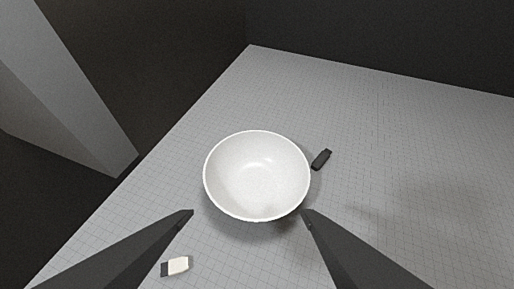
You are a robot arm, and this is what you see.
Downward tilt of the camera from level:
50 degrees
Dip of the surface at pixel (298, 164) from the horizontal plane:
63 degrees
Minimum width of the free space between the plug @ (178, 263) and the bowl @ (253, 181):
6.6 centimeters
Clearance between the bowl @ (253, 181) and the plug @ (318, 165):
3.5 centimeters
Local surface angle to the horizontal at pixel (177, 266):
1 degree
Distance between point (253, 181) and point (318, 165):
10.6 centimeters
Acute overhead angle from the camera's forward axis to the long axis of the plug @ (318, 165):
39 degrees
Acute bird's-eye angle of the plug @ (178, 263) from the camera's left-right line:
14 degrees
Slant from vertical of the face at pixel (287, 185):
49 degrees
